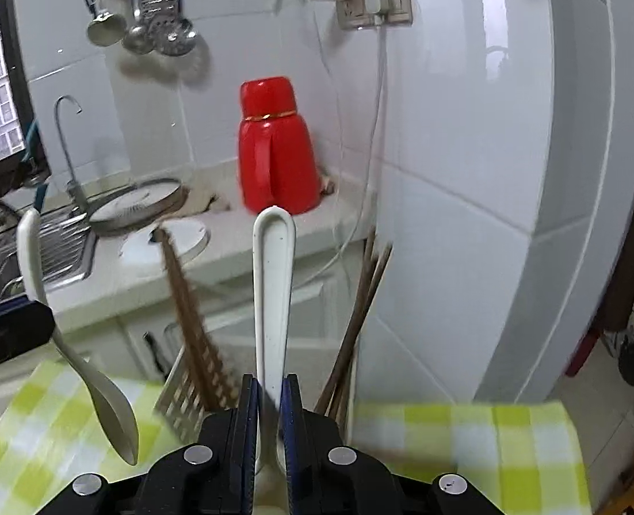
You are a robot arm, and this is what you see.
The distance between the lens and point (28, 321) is 4 in.
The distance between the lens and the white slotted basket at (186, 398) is 10 in.
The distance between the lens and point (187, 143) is 32 in.
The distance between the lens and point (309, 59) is 25 in.
